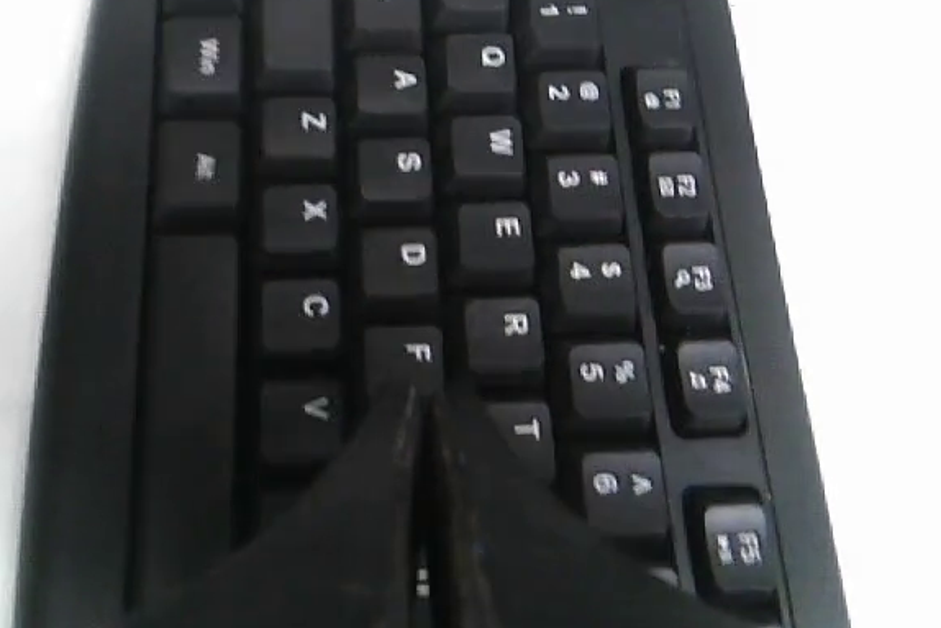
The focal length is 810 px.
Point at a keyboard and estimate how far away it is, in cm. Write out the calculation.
Location: (425, 146)
Opposite edges: (50, 294), (782, 294)
Apparent size = 782 - 50 = 732 px
True size: about 14.3 cm
Depth = focal length * true size / apparent size = 810 * 14.3 / 732 = 15.8 cm
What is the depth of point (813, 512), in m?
0.148
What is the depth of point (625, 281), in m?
0.156
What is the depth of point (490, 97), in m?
0.167
